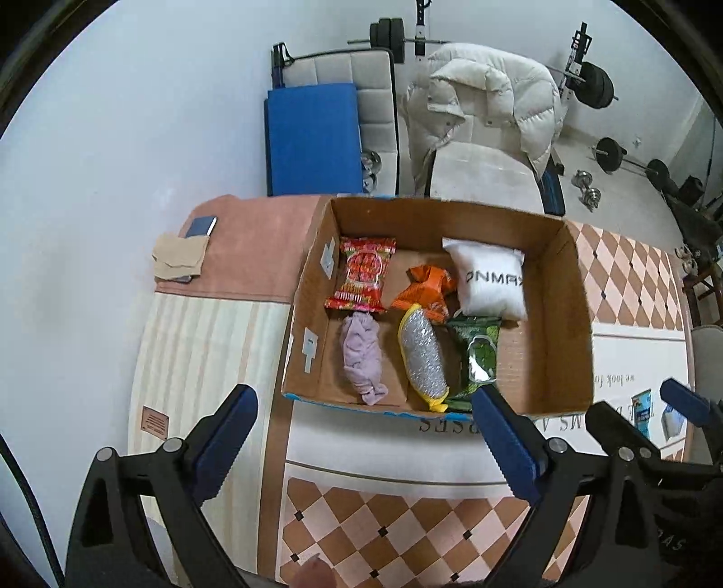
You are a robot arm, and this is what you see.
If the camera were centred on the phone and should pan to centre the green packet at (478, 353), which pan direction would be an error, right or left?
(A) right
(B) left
(B)
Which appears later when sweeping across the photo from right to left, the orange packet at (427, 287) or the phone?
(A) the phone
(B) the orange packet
(A)
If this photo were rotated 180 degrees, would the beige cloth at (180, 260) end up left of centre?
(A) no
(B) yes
(A)
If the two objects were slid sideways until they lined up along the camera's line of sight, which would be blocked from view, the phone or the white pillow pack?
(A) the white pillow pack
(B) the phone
(B)
